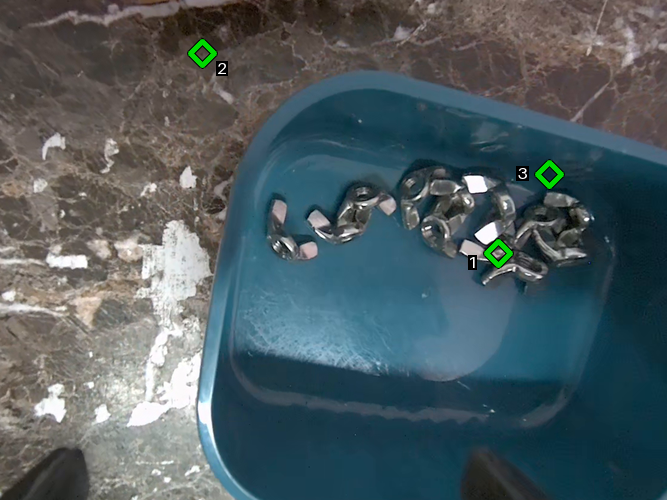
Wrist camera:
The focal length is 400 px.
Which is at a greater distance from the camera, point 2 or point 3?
Point 3
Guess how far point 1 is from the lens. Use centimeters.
Around 23.5 cm
